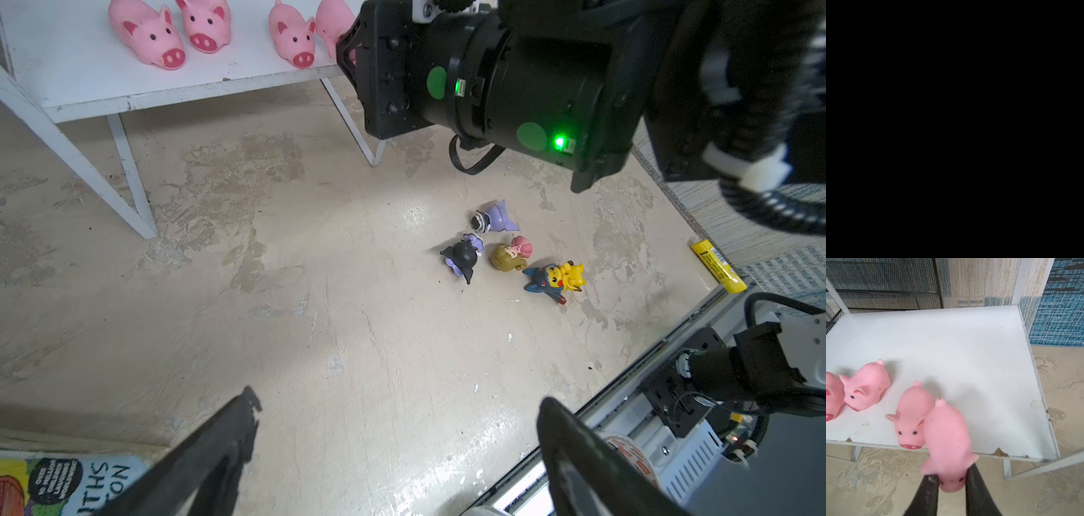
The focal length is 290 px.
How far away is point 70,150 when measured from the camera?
0.662ft

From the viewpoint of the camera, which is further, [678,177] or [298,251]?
[298,251]

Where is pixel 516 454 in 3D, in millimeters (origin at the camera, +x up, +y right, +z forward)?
(-217, 136, 325)

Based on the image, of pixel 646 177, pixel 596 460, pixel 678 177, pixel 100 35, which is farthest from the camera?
pixel 646 177

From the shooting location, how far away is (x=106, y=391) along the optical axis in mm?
258

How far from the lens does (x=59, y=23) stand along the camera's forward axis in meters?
0.20

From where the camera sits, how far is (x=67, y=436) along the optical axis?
23.4 centimetres

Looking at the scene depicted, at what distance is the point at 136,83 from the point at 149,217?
172 millimetres

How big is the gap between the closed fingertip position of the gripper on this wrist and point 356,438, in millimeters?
239

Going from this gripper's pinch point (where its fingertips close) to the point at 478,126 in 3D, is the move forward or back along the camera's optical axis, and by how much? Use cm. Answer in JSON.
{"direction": "forward", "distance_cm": 6.0}

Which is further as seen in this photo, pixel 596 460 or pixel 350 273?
pixel 350 273

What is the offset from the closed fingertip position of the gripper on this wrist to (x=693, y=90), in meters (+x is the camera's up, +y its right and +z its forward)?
(0.102, 0.104, 0.006)

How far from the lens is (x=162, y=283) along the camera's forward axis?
0.992 ft

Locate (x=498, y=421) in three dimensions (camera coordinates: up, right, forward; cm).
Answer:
(-18.7, 11.7, 33.4)

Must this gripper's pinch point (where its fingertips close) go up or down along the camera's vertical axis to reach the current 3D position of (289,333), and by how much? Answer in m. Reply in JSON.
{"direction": "down", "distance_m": 0.035}

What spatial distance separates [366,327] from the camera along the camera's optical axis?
1.109 feet

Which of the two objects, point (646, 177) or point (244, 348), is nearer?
point (244, 348)

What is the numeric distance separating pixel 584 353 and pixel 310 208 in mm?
416

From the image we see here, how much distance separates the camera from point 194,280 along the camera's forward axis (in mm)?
311

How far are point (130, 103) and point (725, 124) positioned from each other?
31.8 cm

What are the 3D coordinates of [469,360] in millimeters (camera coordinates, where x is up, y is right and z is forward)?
(-128, 90, 354)

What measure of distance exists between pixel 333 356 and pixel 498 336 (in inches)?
8.28

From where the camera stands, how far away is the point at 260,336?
30.6cm

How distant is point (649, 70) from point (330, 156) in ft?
1.22

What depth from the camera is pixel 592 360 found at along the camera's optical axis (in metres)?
0.40

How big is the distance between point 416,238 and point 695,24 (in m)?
0.32

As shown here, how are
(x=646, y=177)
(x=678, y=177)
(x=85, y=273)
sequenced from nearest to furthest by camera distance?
1. (x=678, y=177)
2. (x=85, y=273)
3. (x=646, y=177)
